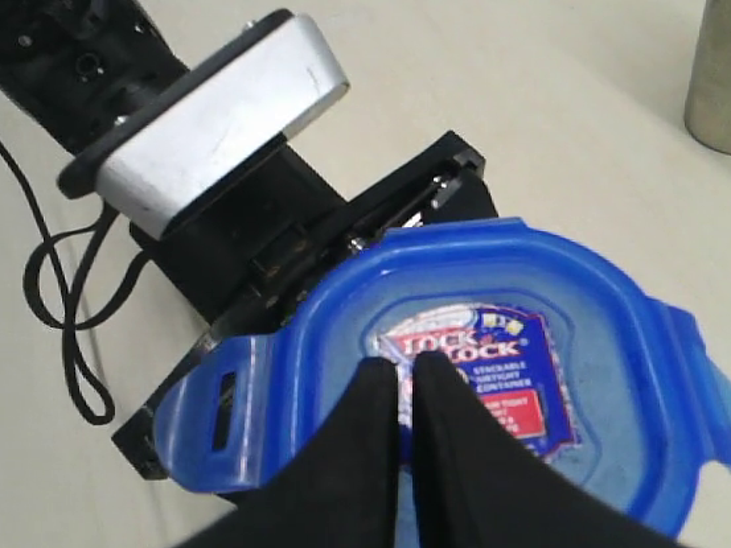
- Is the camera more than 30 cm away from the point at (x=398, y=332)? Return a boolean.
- False
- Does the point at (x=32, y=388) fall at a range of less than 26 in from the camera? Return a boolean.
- True
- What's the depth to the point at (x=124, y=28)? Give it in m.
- About 0.216 m
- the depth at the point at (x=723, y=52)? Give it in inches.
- About 13.0 in
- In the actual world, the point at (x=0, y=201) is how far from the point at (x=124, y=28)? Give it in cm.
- About 28.1 cm
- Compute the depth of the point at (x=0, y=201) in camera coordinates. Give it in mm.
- About 442 mm
